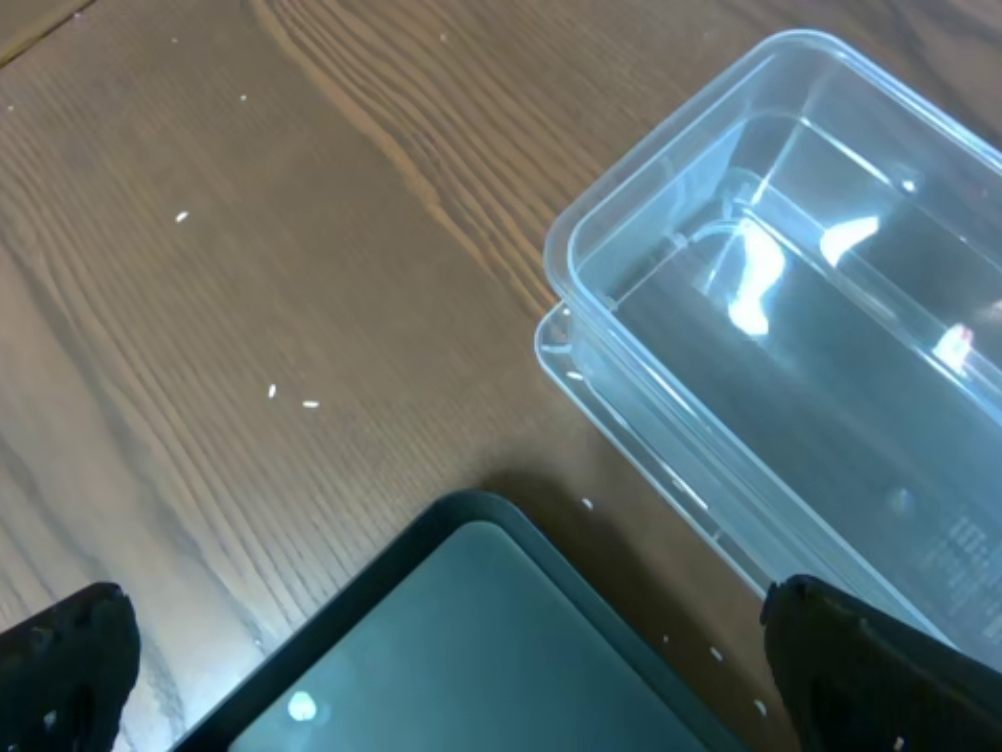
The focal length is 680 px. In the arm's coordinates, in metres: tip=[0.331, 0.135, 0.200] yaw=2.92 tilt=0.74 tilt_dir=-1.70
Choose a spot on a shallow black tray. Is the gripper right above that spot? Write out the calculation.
Shallow black tray: at (483, 659)
Going straight down, the gripper lands at: (479, 589)
Error right in the picture ~ 0.001 m
Error up in the picture ~ -0.028 m
Picture right, in the arm's axes = (cos(yaw), sin(yaw)) = (cos(2.92), sin(2.92)) = (-0.976, 0.220)
Picture up, in the arm's axes = (-sin(yaw), cos(yaw)) = (-0.220, -0.976)
Move = error right * picture right + error up * picture up = 0.001 * (-0.976, 0.220) + (-0.028) * (-0.220, -0.976) = (0.005, 0.028) m
Goal = tip + move = (0.331, 0.135) + (0.005, 0.028) = (0.336, 0.163) m
Length of the move = sqrt(0.005**2 + 0.028**2) = 0.028 m
Lined up (within 0.02 m)? 0.028 >= 0.02, so no
